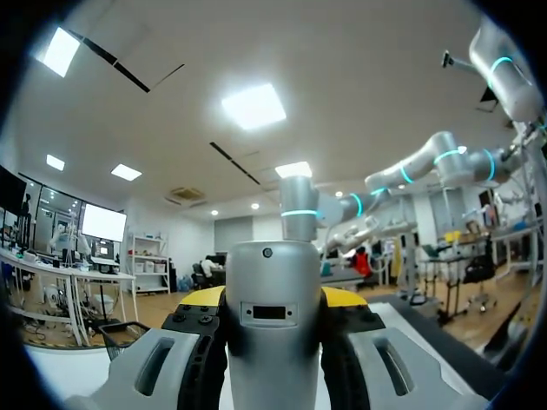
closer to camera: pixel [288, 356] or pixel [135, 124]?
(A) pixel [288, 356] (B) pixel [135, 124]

A

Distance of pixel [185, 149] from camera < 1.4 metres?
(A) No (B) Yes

A

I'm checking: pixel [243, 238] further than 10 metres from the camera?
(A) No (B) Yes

A

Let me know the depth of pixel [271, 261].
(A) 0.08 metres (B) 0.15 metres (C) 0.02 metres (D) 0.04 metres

A

